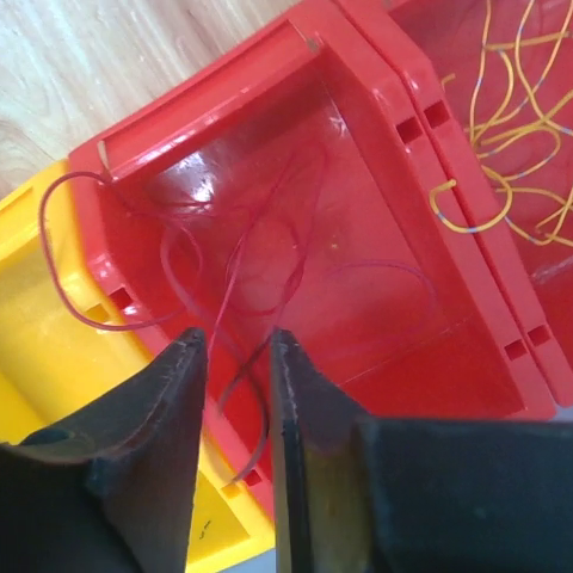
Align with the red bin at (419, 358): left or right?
right
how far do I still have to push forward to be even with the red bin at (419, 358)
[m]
0.055
